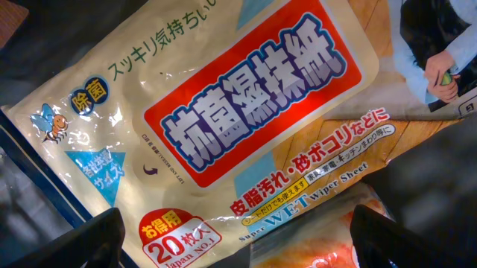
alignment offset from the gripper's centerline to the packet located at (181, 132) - Left by 2.4 cm; up by 2.7 cm.
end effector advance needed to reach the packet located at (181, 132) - 2.3 cm.
